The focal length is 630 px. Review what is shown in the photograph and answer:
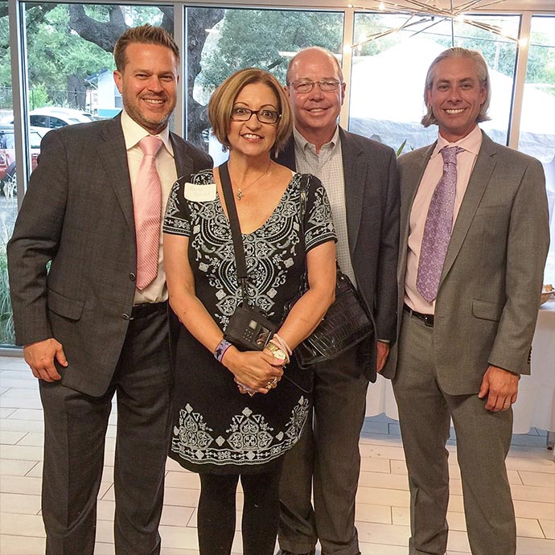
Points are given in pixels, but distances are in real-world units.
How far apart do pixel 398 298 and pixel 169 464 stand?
1.70 metres

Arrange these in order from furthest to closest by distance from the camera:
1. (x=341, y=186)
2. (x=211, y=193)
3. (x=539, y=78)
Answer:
1. (x=539, y=78)
2. (x=341, y=186)
3. (x=211, y=193)

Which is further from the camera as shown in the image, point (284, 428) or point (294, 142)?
point (294, 142)

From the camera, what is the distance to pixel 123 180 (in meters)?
1.89

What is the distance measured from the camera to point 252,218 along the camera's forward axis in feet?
5.62

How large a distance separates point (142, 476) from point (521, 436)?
7.83 feet

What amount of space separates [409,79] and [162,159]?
111 inches

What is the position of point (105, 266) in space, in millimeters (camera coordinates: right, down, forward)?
(-519, -33, 1891)

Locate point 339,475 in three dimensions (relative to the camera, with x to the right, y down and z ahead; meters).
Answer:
(0.22, 0.70, 2.21)

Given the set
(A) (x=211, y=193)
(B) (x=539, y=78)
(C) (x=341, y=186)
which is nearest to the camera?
(A) (x=211, y=193)

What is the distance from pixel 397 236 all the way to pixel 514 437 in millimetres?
2046

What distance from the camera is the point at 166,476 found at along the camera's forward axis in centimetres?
307

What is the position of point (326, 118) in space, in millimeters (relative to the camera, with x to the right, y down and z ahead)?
(161, -526, 2070)

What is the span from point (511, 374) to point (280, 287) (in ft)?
2.62

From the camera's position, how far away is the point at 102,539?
252cm

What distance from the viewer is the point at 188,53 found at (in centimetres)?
444

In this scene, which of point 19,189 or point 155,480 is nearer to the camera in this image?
point 155,480

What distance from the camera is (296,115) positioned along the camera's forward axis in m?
2.12

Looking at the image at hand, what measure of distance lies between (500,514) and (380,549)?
0.66 metres

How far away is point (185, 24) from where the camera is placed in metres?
4.36

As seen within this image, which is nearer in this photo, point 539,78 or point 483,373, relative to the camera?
point 483,373

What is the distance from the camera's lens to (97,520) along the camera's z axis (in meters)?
2.66

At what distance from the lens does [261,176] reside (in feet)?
5.85
